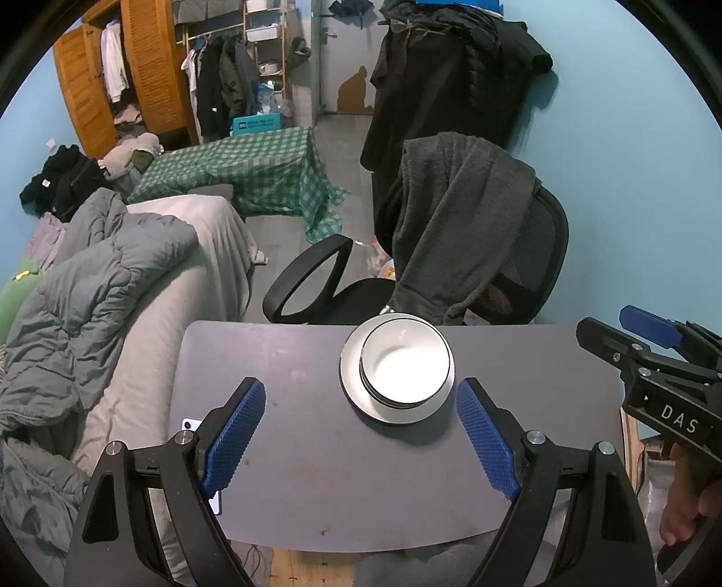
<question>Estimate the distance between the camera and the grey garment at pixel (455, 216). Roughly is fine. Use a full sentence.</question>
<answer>The depth at the grey garment at pixel (455, 216) is 19 inches.</answer>
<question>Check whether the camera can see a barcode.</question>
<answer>No.</answer>
